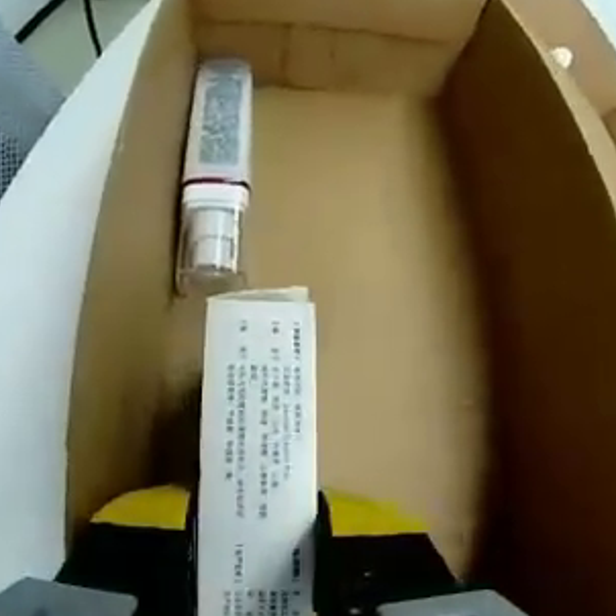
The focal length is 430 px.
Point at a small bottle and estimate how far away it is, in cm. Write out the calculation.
Location: (219, 151)
Opposite edges: (182, 175), (249, 180)
Apparent span = √((249 − 182)² + (180 − 175)²) = 67 px
Actual span ≈ 2.8 cm
Depth = focal length × actual span / apparent span = 430 × 2.8 / 67 = 18.0 cm
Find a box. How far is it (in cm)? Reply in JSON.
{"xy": [445, 192], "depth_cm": 20.5}
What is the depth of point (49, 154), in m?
0.21
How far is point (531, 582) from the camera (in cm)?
11.4
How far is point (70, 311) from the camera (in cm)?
18.1
